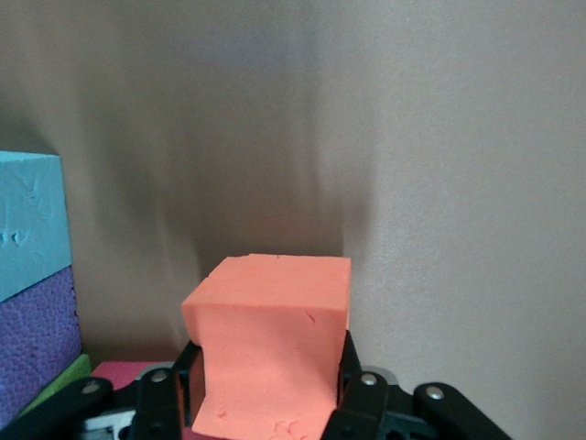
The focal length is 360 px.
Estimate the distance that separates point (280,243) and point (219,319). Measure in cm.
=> Roughly 6.5 cm.
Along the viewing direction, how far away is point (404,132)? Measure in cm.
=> Roughly 16.9 cm.
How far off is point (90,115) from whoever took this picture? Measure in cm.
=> Roughly 17.7 cm.
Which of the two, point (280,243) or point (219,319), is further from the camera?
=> Point (280,243).
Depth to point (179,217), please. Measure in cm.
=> Roughly 18.8 cm.
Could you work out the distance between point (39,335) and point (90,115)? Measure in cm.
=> Roughly 11.4 cm.
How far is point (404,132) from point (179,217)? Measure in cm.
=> Roughly 12.2 cm.
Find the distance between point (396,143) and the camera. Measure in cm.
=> Roughly 17.1 cm.
